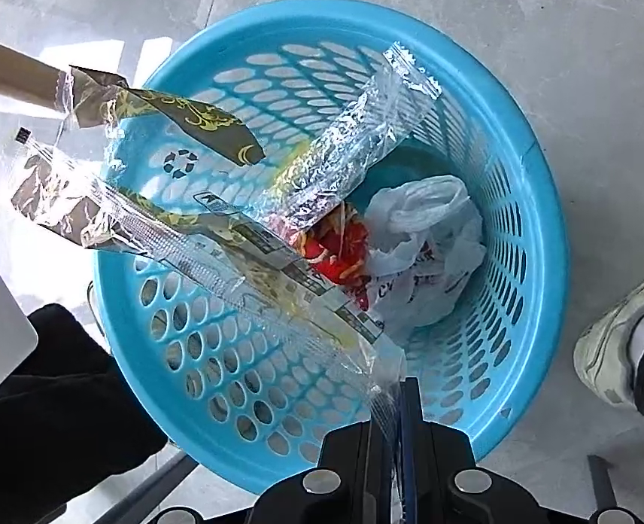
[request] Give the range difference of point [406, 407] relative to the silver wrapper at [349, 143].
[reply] approximately -6.9 inches
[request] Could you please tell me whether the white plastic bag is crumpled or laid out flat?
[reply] The white plastic bag is crumpled.
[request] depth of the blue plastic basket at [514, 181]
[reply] approximately 7.6 inches
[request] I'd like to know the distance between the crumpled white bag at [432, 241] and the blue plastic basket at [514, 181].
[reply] approximately 6.8 inches
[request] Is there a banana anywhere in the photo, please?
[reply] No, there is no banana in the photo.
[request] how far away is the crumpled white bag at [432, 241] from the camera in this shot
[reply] approximately 14.4 inches
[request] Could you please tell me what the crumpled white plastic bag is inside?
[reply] The blue basket
